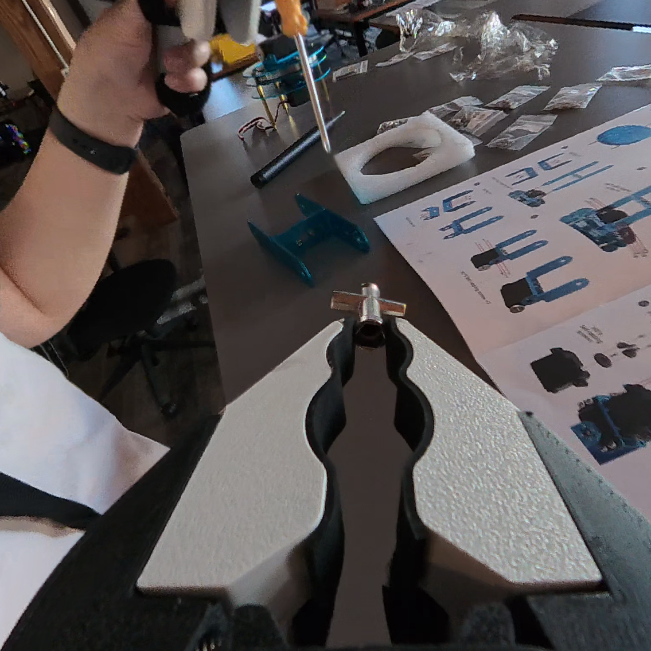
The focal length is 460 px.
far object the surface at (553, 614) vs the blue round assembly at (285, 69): blue round assembly at (285, 69)
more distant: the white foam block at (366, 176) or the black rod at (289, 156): black rod
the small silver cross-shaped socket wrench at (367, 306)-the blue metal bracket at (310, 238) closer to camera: small silver cross-shaped socket wrench
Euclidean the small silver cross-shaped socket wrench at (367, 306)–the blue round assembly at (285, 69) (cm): 60.8
